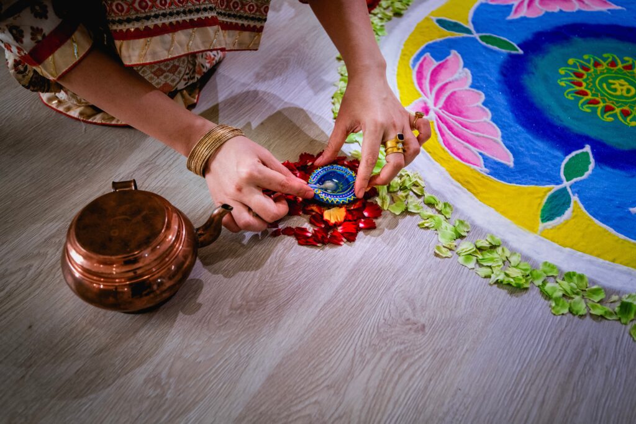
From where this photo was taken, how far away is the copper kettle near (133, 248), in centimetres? 54.1
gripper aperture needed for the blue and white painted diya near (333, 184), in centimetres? 5.9
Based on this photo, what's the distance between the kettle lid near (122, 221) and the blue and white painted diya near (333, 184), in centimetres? 31.0
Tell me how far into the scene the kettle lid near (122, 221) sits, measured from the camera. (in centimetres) 55.3
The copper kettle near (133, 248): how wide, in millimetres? 142
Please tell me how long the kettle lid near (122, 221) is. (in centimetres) 10.9
